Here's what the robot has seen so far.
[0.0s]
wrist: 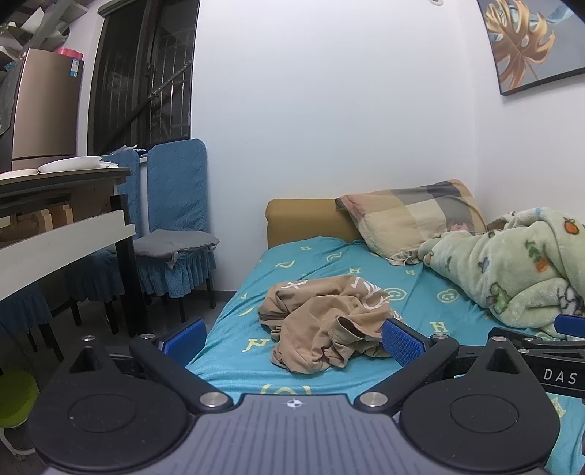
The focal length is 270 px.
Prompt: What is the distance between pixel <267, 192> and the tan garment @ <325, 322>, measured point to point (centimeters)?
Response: 101.5

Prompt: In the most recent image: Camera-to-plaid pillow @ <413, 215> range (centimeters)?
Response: 104.8

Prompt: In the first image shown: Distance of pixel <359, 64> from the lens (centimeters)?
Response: 111.3

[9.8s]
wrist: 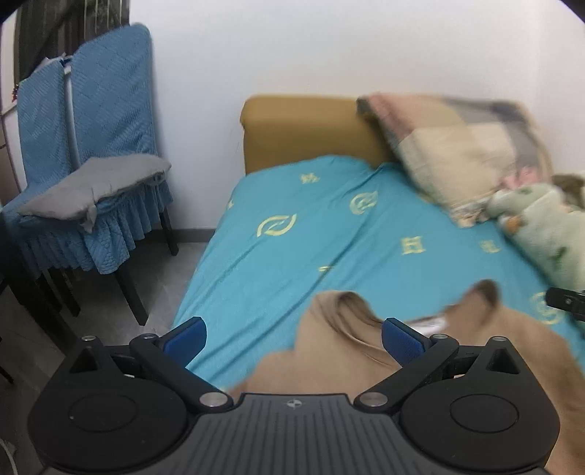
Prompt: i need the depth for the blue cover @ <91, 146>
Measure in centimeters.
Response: 67.3

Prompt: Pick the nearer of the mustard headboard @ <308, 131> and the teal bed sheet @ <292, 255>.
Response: teal bed sheet

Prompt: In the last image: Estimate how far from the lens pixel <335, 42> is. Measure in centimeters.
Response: 57.9

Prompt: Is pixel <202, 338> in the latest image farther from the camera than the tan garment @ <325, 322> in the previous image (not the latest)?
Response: No.

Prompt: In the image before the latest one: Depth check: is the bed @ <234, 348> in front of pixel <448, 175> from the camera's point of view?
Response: Yes.

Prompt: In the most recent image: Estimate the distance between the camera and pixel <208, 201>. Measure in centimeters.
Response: 89.3

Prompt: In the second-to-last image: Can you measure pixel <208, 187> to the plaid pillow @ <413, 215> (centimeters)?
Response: 102.4

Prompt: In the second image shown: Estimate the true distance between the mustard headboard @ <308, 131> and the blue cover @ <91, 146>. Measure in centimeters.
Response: 72.3

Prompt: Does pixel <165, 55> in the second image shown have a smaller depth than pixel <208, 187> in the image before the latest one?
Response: Yes.

